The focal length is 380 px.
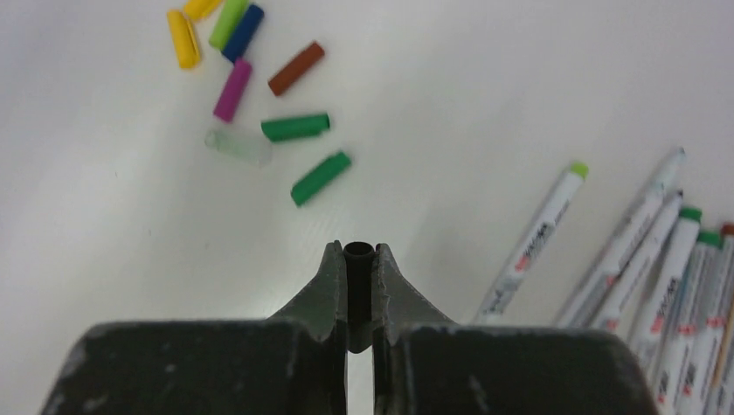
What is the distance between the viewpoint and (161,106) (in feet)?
0.844

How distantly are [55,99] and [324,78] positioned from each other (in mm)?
202

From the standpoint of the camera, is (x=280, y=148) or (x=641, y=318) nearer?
(x=641, y=318)

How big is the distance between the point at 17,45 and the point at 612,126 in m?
0.414

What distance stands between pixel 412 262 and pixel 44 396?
0.839ft

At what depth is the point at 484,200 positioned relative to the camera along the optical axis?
8.54 inches

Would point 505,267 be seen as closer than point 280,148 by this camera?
Yes

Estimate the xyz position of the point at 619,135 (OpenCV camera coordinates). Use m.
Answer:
(0.141, -0.040, 0.210)

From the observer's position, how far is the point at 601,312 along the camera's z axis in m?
0.196

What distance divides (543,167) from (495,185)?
2.9 centimetres

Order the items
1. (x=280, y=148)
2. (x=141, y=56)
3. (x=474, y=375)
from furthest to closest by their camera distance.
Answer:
(x=141, y=56) > (x=280, y=148) > (x=474, y=375)

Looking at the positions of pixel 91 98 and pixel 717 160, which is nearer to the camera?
pixel 717 160

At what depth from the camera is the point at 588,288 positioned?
198 millimetres

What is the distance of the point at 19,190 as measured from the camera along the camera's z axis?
0.876 ft

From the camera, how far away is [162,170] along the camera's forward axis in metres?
0.251

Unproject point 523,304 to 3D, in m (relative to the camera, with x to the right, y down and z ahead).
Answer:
(0.086, 0.053, 0.207)

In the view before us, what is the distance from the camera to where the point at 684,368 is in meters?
0.184

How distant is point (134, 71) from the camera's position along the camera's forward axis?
0.264 metres

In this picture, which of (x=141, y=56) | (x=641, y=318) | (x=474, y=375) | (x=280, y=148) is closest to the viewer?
(x=474, y=375)

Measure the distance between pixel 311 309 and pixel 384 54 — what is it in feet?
0.644

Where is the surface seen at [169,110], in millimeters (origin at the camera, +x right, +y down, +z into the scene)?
(-135, -66, 256)

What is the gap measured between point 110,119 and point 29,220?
9.2cm

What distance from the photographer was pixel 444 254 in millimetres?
217
